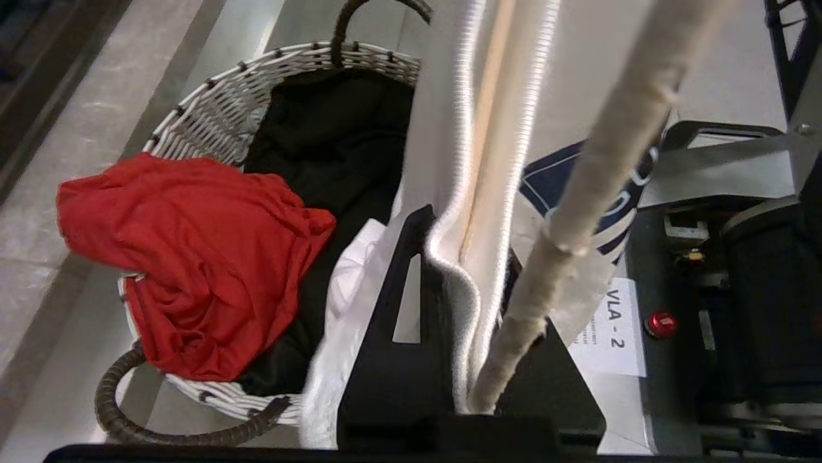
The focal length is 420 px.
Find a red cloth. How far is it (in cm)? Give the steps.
Position in the image: (203, 226)
Endpoints: (56, 200), (297, 307)
Size in pixels = sqrt((297 - 56)^2 + (307 - 200)^2) = 264 px
True size ≈ 20.5 cm
Distance = focal length * true size / size in pixels = 420 * 20.5 / 264 = 32.6 cm
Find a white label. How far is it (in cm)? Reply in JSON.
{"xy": [606, 348], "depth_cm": 42.6}
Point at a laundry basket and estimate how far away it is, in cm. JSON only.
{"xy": [209, 126], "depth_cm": 45.5}
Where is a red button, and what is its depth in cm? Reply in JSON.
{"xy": [660, 325], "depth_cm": 43.6}
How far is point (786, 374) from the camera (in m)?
0.327
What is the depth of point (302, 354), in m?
0.370
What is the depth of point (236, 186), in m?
0.363
